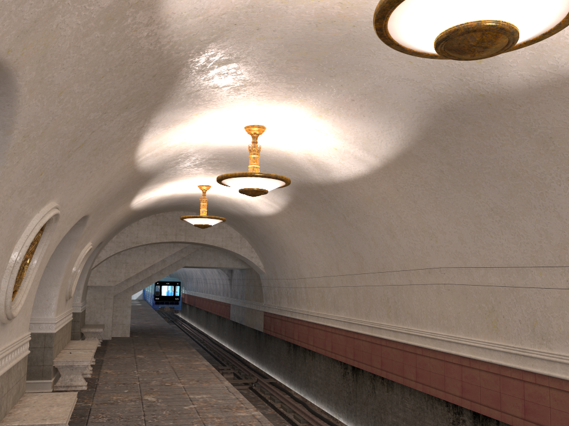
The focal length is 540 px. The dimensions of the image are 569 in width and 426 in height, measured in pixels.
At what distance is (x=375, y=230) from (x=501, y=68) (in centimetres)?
474

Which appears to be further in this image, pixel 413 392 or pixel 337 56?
pixel 413 392

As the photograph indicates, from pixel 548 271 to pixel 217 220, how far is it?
732 centimetres

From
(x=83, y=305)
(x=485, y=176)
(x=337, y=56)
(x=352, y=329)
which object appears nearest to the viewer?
(x=337, y=56)

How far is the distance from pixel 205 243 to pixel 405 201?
32.4 feet

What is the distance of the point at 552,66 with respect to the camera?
428cm

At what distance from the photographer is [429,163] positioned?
659cm

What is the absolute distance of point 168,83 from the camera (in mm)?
4773

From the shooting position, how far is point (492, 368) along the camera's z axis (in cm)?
682

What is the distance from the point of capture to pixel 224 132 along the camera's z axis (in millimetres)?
7603

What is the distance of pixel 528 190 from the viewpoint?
560cm

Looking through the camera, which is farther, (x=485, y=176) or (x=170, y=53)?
(x=485, y=176)

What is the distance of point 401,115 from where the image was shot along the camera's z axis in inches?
237

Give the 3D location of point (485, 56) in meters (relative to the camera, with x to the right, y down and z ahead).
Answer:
(1.03, -0.80, 2.81)

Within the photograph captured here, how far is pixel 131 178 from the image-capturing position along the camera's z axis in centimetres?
841

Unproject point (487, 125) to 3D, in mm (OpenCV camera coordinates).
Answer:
(1980, -849, 5360)

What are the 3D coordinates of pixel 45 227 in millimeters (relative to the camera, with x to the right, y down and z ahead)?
(-2450, 145, 5539)

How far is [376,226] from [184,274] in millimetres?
31671

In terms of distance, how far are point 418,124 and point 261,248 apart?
10529 mm

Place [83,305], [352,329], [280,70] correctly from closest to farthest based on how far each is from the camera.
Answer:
[280,70] → [352,329] → [83,305]

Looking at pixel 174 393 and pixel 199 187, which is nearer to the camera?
pixel 174 393

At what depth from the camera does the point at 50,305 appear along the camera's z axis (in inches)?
362

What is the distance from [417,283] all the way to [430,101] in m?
3.73
